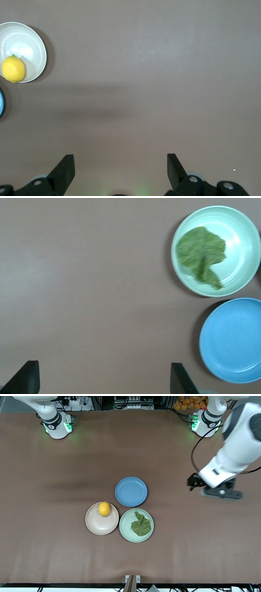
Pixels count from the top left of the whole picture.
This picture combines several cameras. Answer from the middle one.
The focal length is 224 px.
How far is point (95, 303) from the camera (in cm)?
51.2
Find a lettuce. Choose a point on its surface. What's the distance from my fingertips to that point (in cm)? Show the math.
Where the fingertips would meet: pixel (105, 373), depth ≈ 16.4 cm
Lettuce: pixel (199, 251), depth ≈ 49.7 cm
Forward = object depth - fingertip depth = 49.7 - 16.4 = 33.3 cm
Right of the fingertips ≈ 19.0 cm
Down from the fingertips ≈ -14.6 cm
Straight-line distance = √(forward² + right² + down²) = √(33.3² + 19.0² + (-14.6)²) = 41.0 cm
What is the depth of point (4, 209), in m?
0.491
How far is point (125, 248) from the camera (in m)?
0.506
